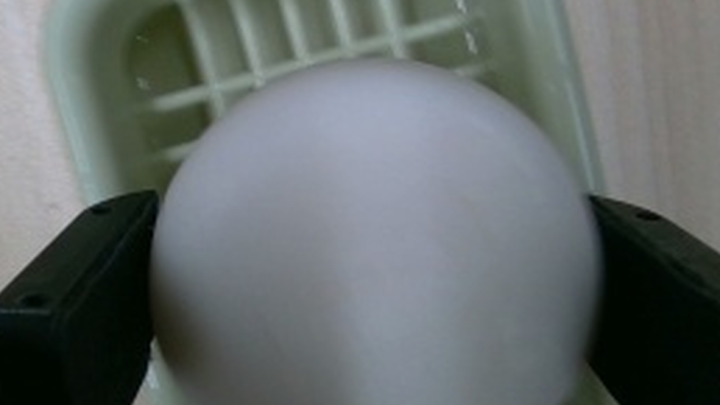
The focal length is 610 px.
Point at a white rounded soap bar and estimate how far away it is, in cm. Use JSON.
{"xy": [375, 247], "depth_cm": 6.5}
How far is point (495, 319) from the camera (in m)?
0.07
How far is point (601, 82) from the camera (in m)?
0.13
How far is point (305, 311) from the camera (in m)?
0.07
